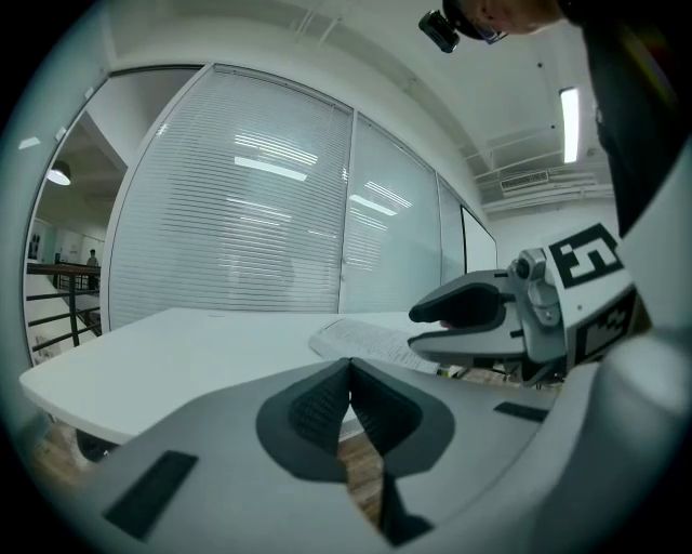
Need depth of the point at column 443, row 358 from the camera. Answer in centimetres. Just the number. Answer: 11.8
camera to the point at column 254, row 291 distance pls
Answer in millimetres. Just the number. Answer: 626
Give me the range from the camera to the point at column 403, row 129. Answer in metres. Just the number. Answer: 1.213
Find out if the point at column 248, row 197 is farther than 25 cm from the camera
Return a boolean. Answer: True
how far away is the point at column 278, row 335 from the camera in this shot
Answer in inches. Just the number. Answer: 15.5
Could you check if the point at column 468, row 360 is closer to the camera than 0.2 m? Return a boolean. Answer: True
